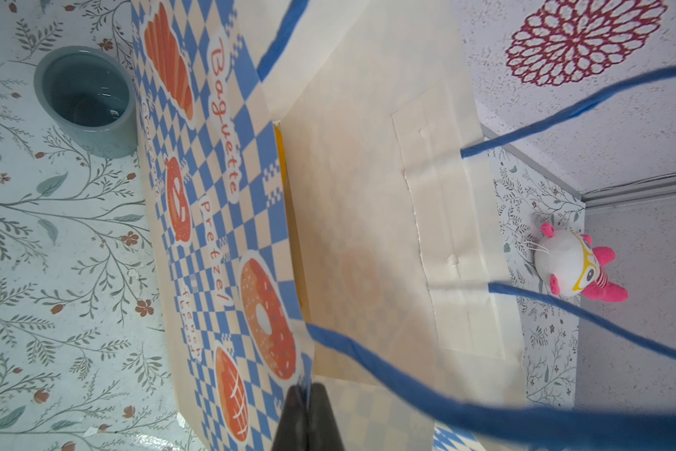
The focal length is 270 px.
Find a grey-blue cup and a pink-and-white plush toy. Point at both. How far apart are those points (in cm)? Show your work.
Grey-blue cup: pixel (85, 93), depth ~ 29.5 cm
Pink-and-white plush toy: pixel (568, 263), depth ~ 52.7 cm
Offset across the image ~ 76.5 cm
Depth offset = 52.7 - 29.5 = 23.2 cm
Distance = sqrt(offset across the image**2 + depth offset**2) = sqrt(76.5**2 + 23.2**2) = 79.9 cm
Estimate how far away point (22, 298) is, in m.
0.280
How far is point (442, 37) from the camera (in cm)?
13.9
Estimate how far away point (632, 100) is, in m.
0.478
